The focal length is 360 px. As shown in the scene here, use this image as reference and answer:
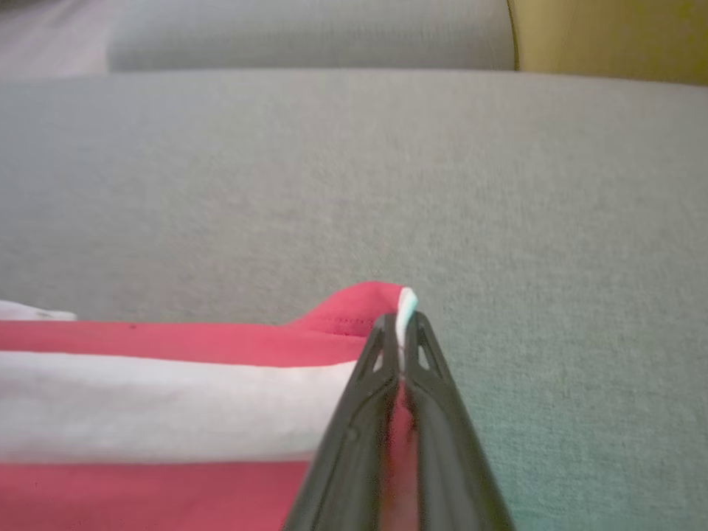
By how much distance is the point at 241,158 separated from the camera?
9.88 inches

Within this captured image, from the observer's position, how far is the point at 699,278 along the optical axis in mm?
162

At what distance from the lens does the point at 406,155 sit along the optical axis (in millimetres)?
234

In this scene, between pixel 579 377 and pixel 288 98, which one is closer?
pixel 579 377

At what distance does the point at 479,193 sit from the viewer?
0.208 meters

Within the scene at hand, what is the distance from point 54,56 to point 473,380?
1.754m

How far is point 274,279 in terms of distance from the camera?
0.191m

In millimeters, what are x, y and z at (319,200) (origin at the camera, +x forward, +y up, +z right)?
(219, 37, -19)

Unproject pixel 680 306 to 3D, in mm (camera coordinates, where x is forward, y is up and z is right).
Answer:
(155, -19, 157)

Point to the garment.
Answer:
(144, 384)

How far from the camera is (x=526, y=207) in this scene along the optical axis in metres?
0.198

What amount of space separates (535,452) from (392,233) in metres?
0.124

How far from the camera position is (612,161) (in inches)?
8.49

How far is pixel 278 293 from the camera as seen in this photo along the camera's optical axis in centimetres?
18.6

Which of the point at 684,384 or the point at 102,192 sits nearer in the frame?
the point at 684,384

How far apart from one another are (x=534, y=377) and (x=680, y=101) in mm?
270

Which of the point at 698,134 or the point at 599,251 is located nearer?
the point at 599,251

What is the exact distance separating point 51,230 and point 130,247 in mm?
61
